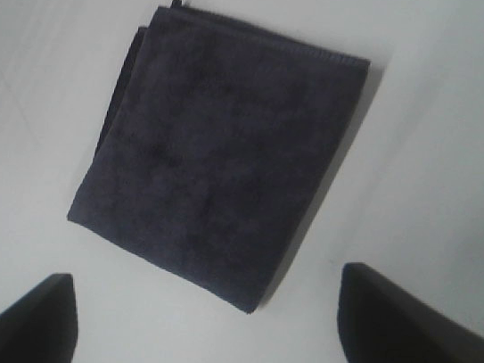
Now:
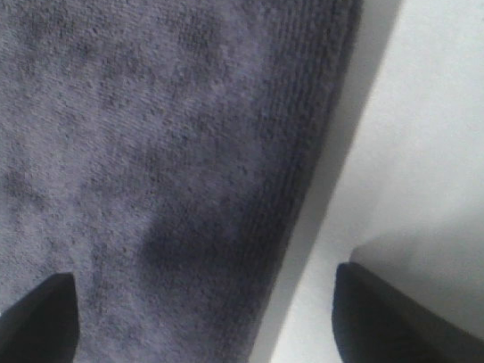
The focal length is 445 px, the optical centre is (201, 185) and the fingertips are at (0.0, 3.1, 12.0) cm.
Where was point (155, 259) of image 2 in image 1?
[251, 188]
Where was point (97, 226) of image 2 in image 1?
[214, 174]
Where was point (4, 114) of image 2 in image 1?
[163, 113]
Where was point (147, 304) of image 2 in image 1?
[240, 213]
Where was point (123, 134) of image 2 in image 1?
[242, 128]
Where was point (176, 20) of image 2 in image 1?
[284, 82]
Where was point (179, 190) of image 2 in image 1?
[271, 155]
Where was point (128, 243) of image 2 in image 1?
[234, 182]
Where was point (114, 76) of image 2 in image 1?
[242, 102]
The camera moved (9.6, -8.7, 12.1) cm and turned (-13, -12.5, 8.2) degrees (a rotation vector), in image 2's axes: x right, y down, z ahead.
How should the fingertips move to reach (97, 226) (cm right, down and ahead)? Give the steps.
Match in image 1: (214, 174)
Lens distortion: small
Corrected for the turn = (214, 174) rotated by (13, 12.5, -8.2) degrees = (306, 59)
Parallax in x = 306 - 97 = 209 px
Pixels from centre = 306 - 201 = 105 px
Depth = (focal length × move right - pixels from centre × move ahead) / parallax = (445 × 9.6 - 105 × 12.1) / 209 = (4272 - 1270.5) / 209 = 3001.5 / 209 = 14.4 cm
Right of the camera = (x - centre x) × depth / focal length = (97 - 201) × 14.4 / 445 = -3.4 cm
Down from the camera = (y - centre y) × depth / focal length = (226 - 185) × 14.4 / 445 = 1.3 cm
From the fingertips = (right, down, depth) - fingertips = (-3.4, 1.3, 14.4) - (0.0, 3.1, 12.0) = (-3.4, -1.8, 2.4) cm
Between the fingers? no
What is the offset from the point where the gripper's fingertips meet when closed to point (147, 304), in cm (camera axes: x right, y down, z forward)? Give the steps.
Match in image 1: (240, 213)
Lens distortion: small
Corrected for the turn = (240, 213) rotated by (13, 12.5, -8.2) degrees = (339, 97)
Parallax in y = 97 - 304 = -207 px
Pixels from centre = 97 - 185 = -88 px
Depth = (focal length × move down - pixels from centre × move ahead) / parallax = (445 × (-8.7) - (-88) × 12.1) / (-207) = (-3871.5 - (-1064.8)) / (-207) = -2806.7 / (-207) = 13.6 cm
Right of the camera = (x - centre x) × depth / focal length = (147 - 201) × 13.6 / 445 = -1.7 cm
Down from the camera = (y - centre y) × depth / focal length = (304 - 185) × 13.6 / 445 = 3.6 cm
From the fingertips = (right, down, depth) - fingertips = (-1.7, 3.6, 13.6) - (0.0, 3.1, 12.0) = (-1.7, 0.5, 1.6) cm
Between the fingers? maybe
